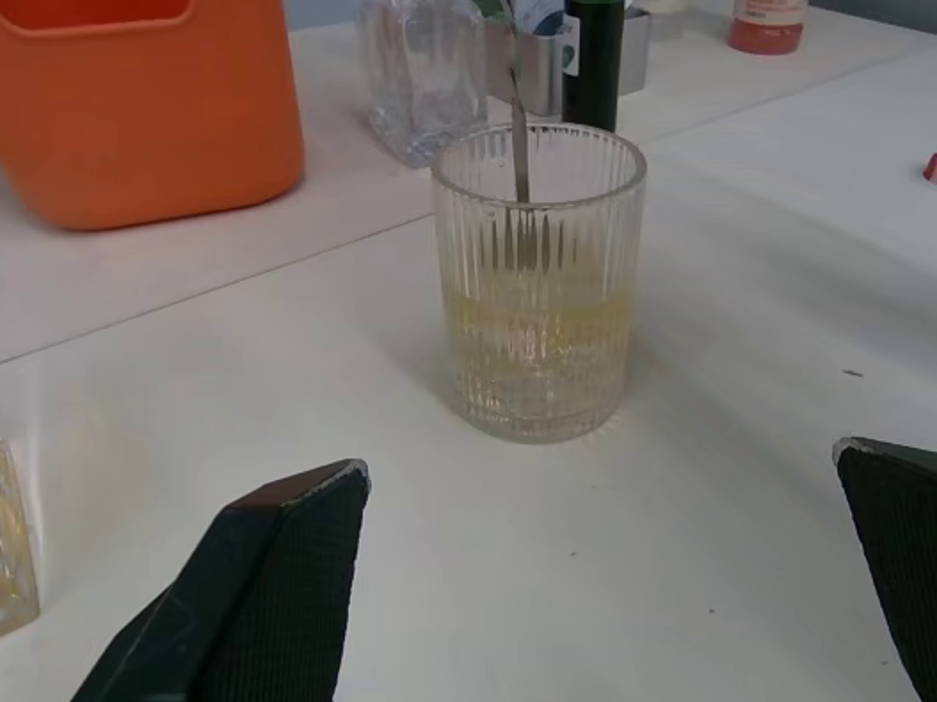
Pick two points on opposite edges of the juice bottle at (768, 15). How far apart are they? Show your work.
Actual size ~ 5.7 cm
Edges: (735, 10), (802, 21)
Size in pixels = sqrt((802 - 735)**2 + (21 - 10)**2) = 68 px
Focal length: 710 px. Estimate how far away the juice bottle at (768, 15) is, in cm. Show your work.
Depth = focal length * actual size / size in pixels = 710 * 5.7 / 68 = 59.5 cm
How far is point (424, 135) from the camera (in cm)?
42.9
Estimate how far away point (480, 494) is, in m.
0.24
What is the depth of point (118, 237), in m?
0.39
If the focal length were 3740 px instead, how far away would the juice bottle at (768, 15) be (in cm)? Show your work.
Depth = focal length * actual size / size in pixels = 3740 * 5.7 / 68 = 313.5 cm
